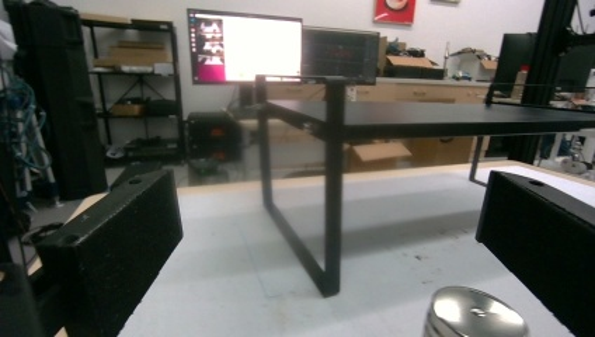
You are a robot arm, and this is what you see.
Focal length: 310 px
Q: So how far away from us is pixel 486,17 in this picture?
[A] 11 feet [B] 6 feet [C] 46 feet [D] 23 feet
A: [A]
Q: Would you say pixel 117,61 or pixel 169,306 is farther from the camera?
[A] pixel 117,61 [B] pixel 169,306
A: [A]
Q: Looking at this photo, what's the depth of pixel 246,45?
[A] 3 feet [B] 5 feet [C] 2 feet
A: [B]
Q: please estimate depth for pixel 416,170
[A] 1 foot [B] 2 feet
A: [B]
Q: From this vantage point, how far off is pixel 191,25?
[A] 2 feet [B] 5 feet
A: [B]
